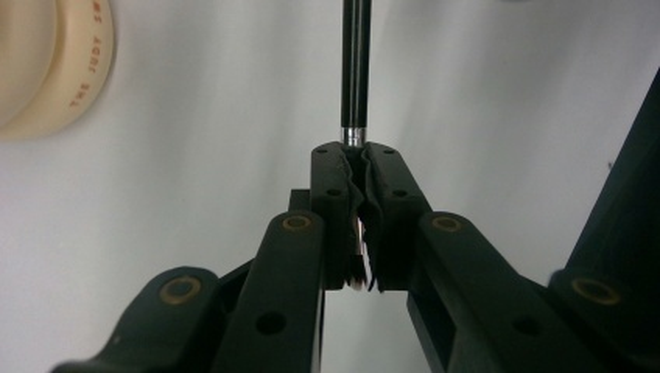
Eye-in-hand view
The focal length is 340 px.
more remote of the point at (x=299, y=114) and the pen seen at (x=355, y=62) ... The point at (x=299, y=114).
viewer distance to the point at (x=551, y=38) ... 16.1 centimeters.
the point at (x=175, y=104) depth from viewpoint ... 16.6 centimeters.
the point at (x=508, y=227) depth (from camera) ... 18.1 centimeters.
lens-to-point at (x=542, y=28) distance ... 16.0 centimeters.
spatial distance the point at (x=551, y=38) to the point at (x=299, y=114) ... 12.7 centimeters.
